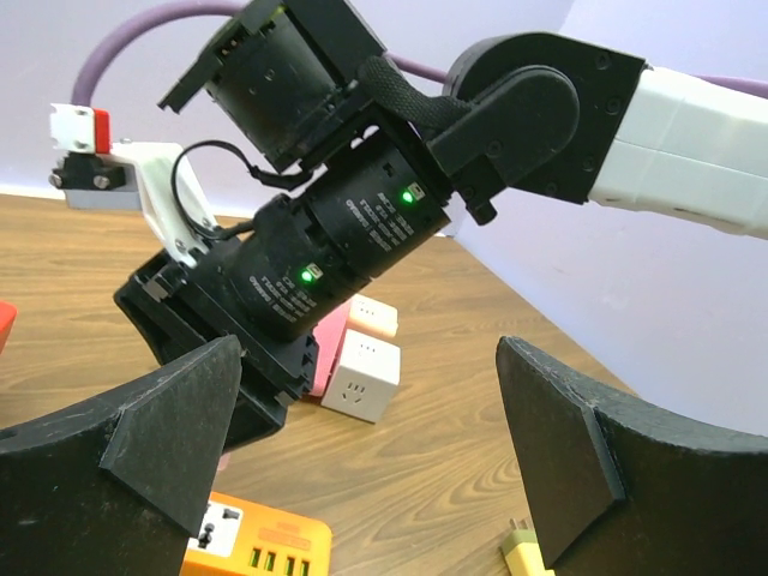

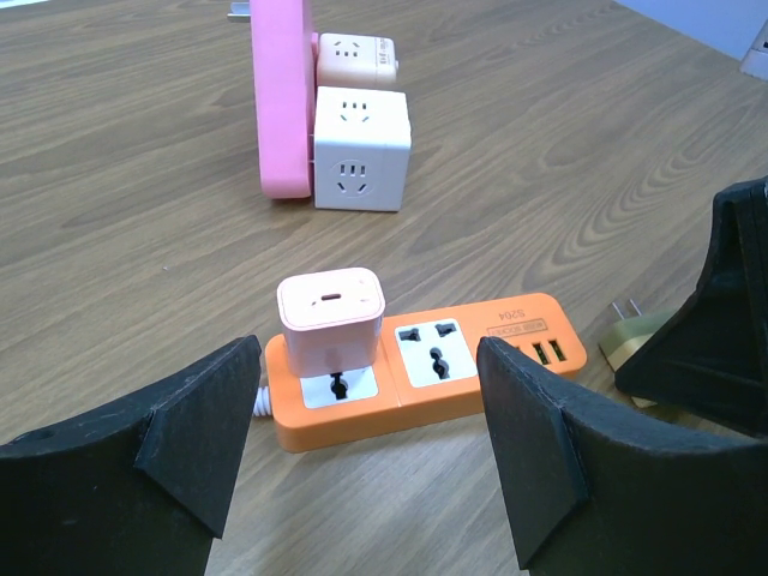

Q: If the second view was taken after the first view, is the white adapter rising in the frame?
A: Yes.
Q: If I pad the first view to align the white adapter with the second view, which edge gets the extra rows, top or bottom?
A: Bottom.
